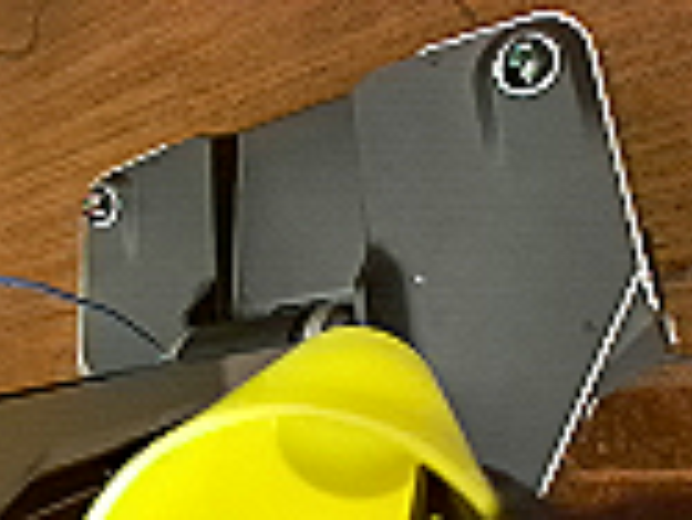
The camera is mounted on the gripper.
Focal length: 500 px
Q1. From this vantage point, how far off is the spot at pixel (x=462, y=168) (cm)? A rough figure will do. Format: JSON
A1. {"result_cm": 44}

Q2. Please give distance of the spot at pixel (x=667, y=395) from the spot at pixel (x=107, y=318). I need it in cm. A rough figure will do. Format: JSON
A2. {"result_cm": 69}

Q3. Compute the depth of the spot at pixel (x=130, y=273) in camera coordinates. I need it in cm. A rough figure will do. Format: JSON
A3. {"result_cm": 65}

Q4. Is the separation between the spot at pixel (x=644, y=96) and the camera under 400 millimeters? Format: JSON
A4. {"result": false}

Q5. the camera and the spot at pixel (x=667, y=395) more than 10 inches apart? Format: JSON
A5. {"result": true}

